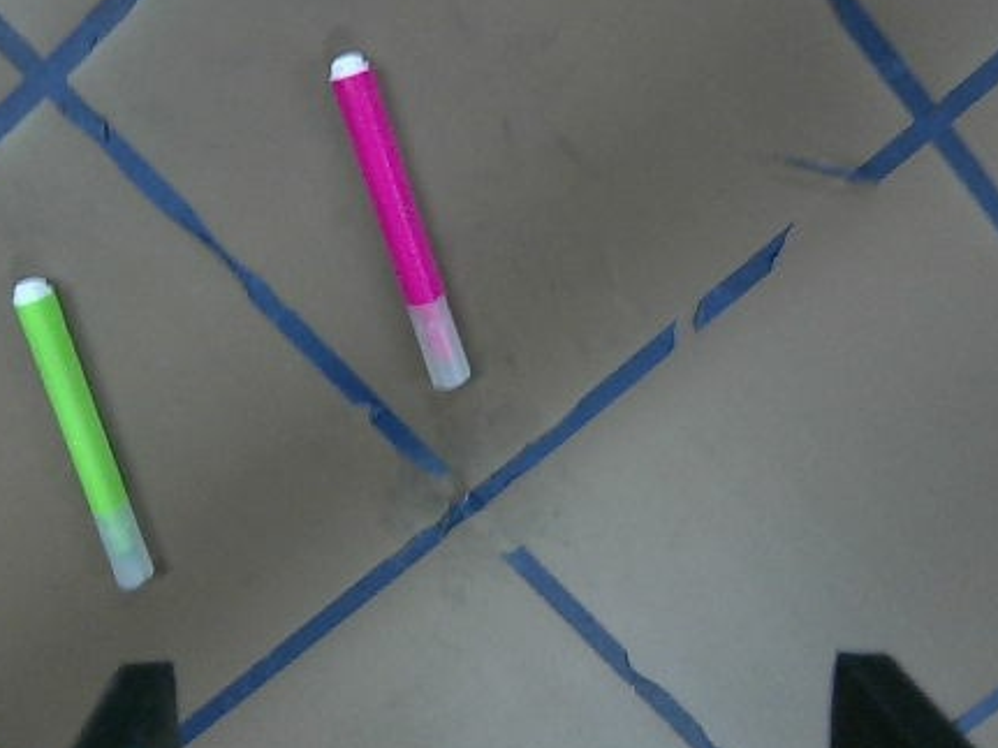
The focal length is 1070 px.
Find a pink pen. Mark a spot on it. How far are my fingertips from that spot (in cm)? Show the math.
Where the fingertips would meet: at (499, 692), depth ≈ 16.0 cm
Pink pen: at (355, 86), depth ≈ 38.9 cm
Forward = object depth − fingertip depth = 38.9 − 16.0 = 22.9 cm
Right of the fingertips ≈ -3.7 cm
Down from the fingertips ≈ -13.4 cm
Total distance = √(forward² + right² + down²) = √(22.9² + (-3.7)² + (-13.4)²) = 26.8 cm
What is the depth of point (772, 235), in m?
0.42
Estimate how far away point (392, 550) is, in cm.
45.0
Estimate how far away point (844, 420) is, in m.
0.44
